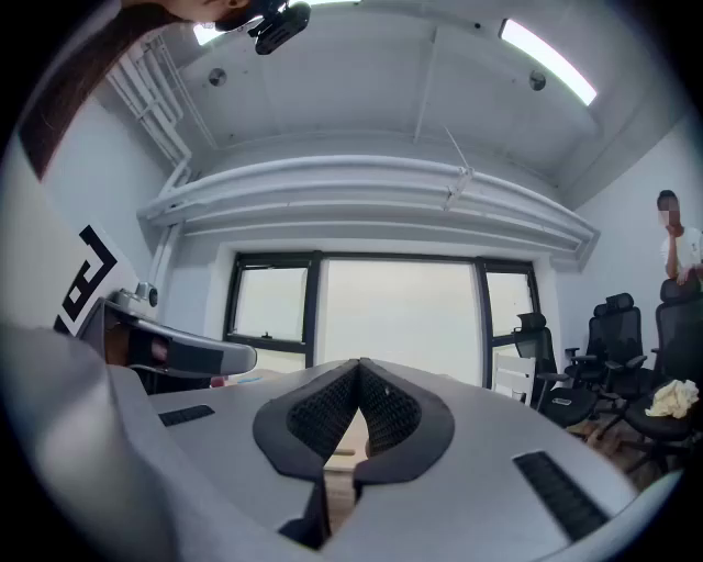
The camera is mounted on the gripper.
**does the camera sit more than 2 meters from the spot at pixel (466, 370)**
Nope

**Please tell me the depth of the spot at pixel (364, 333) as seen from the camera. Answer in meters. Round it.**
1.4

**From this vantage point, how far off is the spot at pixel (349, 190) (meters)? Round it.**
1.0

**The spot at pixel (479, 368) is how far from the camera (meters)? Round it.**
1.3

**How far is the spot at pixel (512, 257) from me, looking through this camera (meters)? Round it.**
1.5

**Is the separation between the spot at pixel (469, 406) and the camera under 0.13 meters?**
Yep

